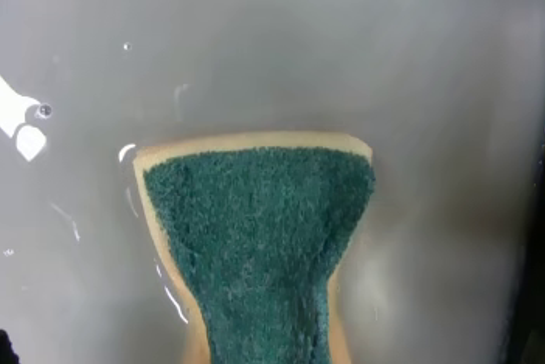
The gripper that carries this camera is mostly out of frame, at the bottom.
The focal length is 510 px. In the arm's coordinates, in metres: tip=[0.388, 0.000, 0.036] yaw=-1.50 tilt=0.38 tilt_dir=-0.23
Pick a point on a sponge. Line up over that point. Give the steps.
Sponge: pixel (255, 198)
Going straight down, the gripper lands at: (257, 322)
Error right in the image ≈ -0.001 m
Error up in the image ≈ 0.028 m
Image right, in the arm's axes = (cos(yaw), sin(yaw)) = (cos(-1.50), sin(-1.50)) = (0.071, -0.997)
Image up, in the arm's axes = (-sin(yaw), cos(yaw)) = (0.997, 0.071)
Move = error right × image right + error up × image up = -0.001 × (0.071, -0.997) + 0.028 × (0.997, 0.071) = (0.028, 0.003) m
New position = tip + move = (0.388, 0.000) + (0.028, 0.003) = (0.416, 0.003) m
Length of the move = √(0.028² + 0.003²) = 0.028 m
Lined up to begin with (within 0.02 m)? 0.028 ≥ 0.02, so no
